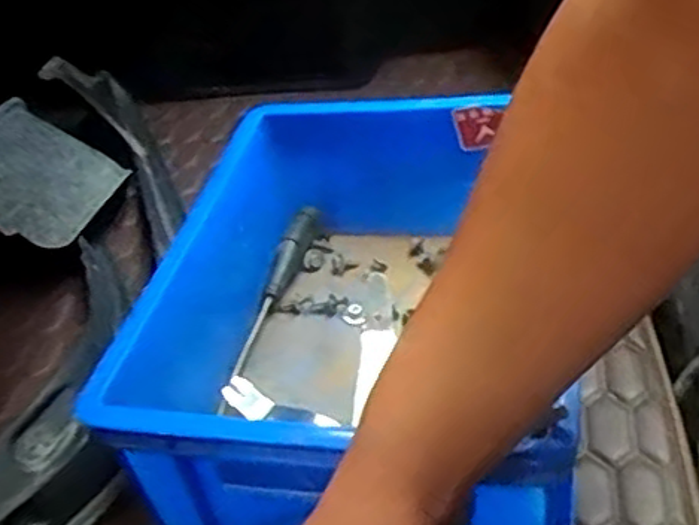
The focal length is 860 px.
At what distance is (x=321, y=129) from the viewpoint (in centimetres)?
71.8

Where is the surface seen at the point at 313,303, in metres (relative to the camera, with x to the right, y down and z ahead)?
(-0.029, 0.033, 0.681)

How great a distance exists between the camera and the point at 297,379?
622 millimetres

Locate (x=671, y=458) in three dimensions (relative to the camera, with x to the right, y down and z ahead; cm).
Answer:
(19.8, 12.1, 53.7)

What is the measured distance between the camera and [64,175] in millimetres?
789

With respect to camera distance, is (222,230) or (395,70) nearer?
(222,230)

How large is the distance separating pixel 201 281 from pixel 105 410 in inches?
6.80

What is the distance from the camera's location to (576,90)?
329mm

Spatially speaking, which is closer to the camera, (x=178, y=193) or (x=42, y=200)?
(x=42, y=200)

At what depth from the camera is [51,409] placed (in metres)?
0.579

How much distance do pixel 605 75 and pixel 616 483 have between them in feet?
0.965

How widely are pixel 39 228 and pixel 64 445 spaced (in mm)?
237

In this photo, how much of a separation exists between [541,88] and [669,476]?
295 mm

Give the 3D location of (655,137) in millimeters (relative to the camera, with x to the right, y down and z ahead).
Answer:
(115, -47, 325)

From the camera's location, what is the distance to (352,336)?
2.161 feet

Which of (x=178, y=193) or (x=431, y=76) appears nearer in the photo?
(x=178, y=193)

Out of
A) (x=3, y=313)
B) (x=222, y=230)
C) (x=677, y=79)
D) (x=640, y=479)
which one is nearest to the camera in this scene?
(x=677, y=79)

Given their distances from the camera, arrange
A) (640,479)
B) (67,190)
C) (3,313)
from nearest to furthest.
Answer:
(640,479), (3,313), (67,190)

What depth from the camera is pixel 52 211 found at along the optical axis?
0.767 m

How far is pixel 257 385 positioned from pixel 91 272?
9.31 inches

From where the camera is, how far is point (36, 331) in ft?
2.335

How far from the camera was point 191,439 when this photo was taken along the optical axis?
43.9 cm

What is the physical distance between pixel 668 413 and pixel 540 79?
0.308m
